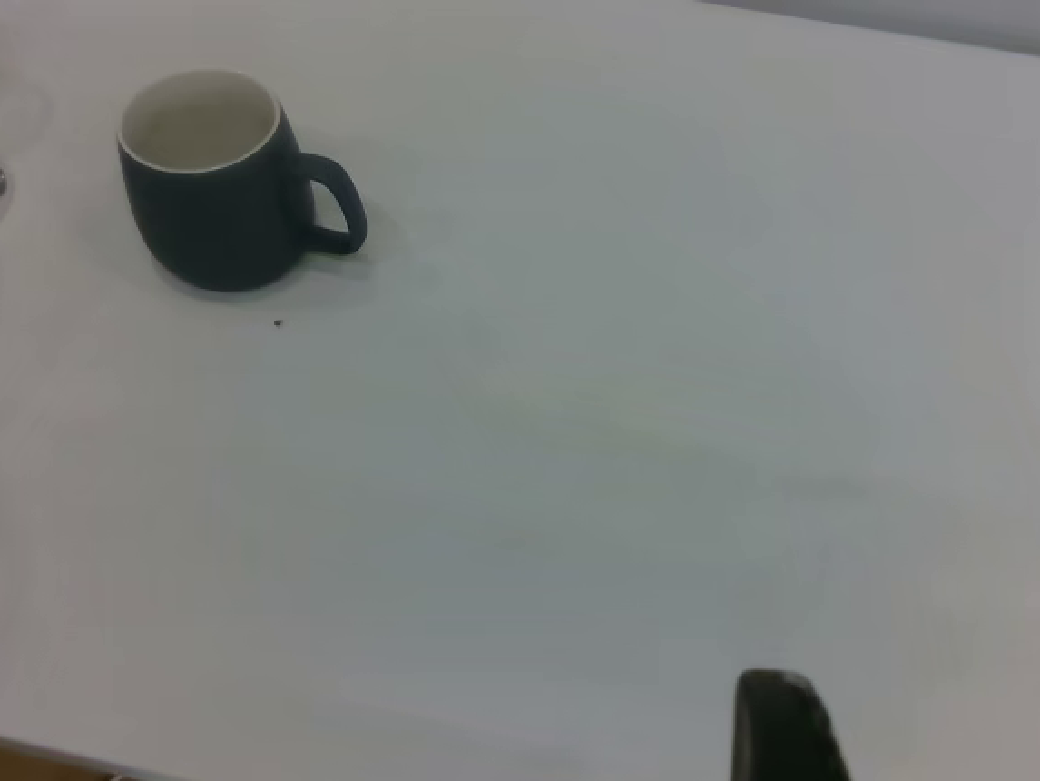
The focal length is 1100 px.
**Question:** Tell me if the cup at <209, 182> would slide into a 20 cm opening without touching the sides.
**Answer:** yes

